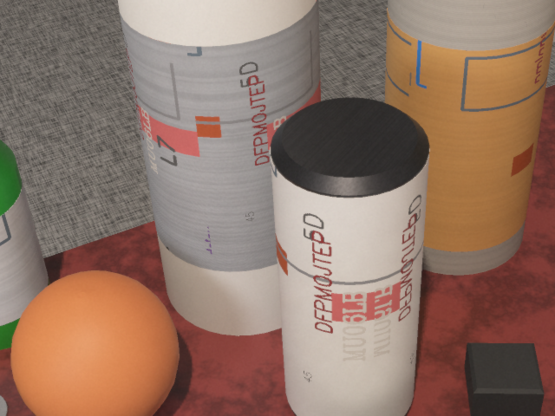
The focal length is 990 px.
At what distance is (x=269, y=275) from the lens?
16.60 inches

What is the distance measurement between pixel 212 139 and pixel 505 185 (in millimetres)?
141

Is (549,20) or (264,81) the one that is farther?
(549,20)

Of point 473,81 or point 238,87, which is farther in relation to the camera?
point 473,81

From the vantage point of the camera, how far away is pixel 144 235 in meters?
0.498

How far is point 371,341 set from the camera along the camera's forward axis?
1.167 feet

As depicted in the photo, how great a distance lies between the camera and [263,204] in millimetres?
396

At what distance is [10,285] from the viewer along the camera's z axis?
16.67 inches

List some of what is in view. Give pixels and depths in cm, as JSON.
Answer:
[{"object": "block", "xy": [503, 380], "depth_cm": 39.5}, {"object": "ball", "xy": [94, 348], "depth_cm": 36.1}, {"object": "can", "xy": [349, 255], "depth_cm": 32.7}]

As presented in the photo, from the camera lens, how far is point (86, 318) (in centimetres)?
36.5

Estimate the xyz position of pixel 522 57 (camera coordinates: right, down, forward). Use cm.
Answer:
(9.7, -5.9, 39.3)

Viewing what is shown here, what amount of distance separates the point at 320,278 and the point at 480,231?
0.136 m

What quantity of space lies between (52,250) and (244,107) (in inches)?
42.59

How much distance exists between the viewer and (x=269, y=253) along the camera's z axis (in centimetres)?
41.4

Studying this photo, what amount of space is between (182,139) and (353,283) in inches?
3.55

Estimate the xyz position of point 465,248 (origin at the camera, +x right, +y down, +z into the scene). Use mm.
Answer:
(86, 18, 454)

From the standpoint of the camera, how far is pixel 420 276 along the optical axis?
0.359 metres
